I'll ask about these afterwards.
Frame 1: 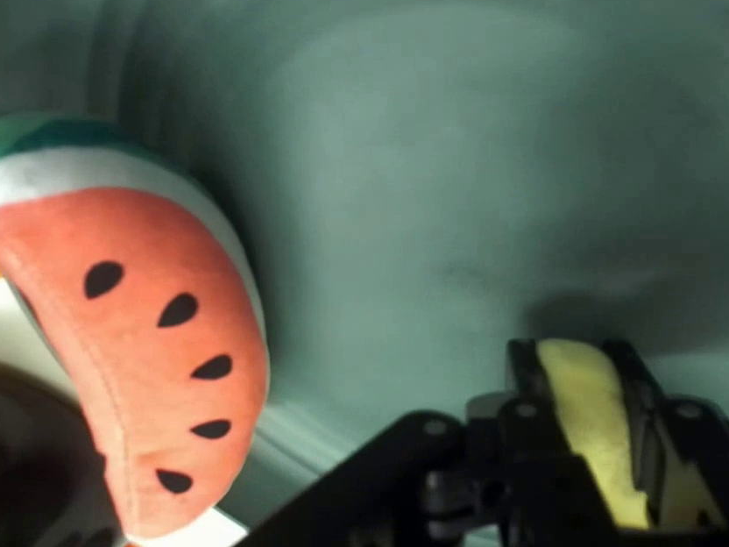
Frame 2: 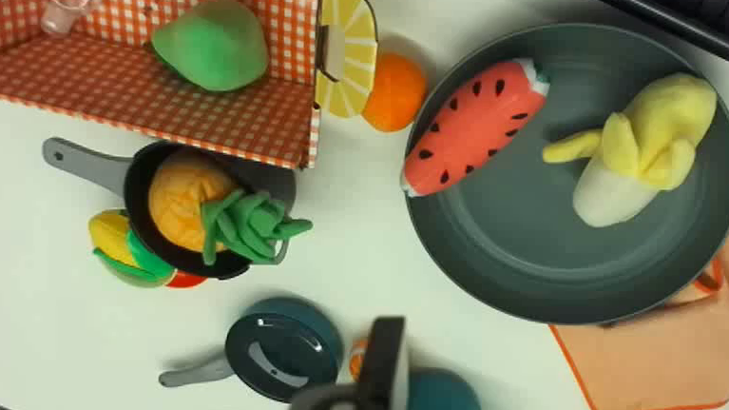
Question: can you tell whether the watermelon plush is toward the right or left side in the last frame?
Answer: right

